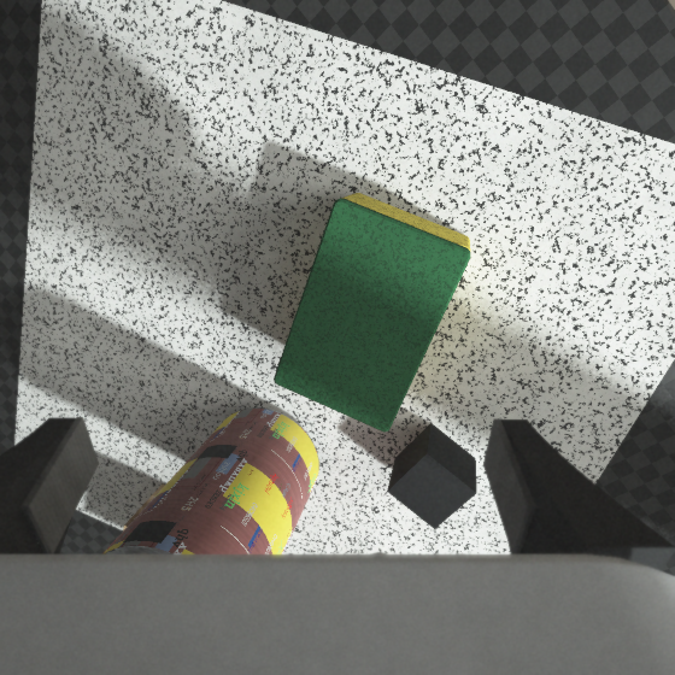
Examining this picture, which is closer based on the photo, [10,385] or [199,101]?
[199,101]

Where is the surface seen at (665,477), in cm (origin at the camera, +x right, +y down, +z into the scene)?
(16.4, 7.0, 25.5)

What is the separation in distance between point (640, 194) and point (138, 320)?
10.31 inches

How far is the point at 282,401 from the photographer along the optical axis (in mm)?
292

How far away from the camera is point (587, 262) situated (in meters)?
0.23

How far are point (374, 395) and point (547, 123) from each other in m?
0.14

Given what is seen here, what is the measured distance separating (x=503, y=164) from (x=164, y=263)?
7.10 inches

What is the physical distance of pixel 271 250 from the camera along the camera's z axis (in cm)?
26.3

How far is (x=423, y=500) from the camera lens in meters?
0.26

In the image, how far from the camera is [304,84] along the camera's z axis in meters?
0.23

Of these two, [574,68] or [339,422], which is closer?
[574,68]

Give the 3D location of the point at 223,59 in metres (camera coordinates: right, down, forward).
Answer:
(-0.053, -0.129, 0.238)

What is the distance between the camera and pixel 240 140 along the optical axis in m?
0.25

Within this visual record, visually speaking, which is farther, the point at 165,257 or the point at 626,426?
the point at 165,257

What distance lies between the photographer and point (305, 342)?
231 mm

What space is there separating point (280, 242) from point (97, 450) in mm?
194

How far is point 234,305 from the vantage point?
0.28 meters
